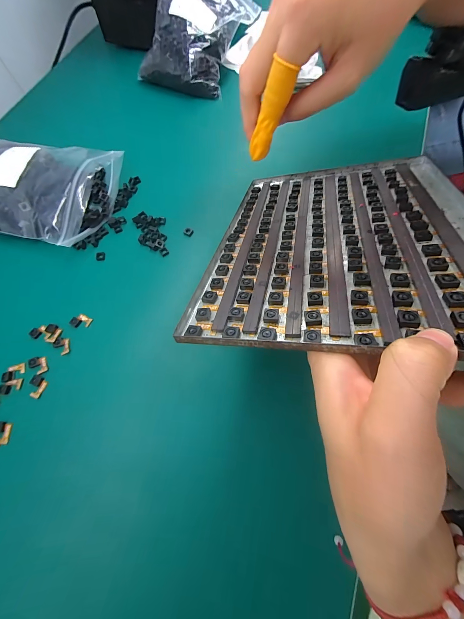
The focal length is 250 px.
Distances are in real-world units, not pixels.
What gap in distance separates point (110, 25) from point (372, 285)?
581mm

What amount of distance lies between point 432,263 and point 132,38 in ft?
1.871

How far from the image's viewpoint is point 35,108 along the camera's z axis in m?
0.399

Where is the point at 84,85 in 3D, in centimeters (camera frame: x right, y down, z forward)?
(-23.8, -36.1, 41.1)

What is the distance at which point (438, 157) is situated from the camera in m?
0.621

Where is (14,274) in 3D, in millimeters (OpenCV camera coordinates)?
(-233, -37, 272)

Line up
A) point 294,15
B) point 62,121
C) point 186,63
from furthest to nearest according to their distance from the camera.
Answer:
point 62,121, point 186,63, point 294,15

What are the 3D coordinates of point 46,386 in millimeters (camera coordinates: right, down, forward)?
(-175, 72, 239)

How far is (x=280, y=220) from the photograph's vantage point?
0.761 ft

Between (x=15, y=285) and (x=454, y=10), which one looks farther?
(x=15, y=285)

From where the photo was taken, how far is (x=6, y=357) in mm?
246

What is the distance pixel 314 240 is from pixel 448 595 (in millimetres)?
202

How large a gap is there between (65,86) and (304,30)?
1.489ft

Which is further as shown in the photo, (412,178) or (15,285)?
(15,285)

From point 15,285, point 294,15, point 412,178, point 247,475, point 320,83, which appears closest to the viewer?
point 294,15

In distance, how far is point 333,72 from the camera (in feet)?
0.549

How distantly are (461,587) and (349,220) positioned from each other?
0.721ft

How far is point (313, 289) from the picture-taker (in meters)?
0.159

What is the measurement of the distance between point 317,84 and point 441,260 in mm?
143

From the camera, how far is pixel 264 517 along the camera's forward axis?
0.929 ft

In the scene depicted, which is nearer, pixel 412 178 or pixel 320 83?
pixel 320 83

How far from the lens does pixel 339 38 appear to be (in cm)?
15.1

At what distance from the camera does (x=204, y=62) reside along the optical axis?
1.165 ft
